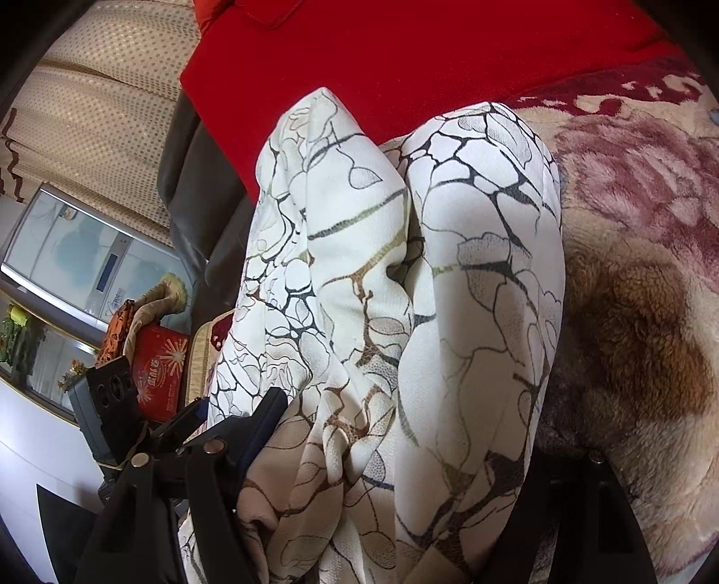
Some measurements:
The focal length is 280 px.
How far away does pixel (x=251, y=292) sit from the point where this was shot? 0.161 meters.
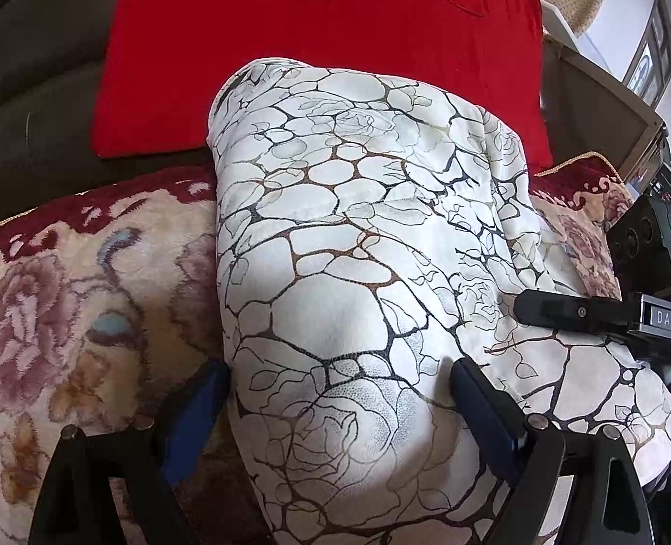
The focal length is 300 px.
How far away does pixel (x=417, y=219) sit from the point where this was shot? 0.135 meters.
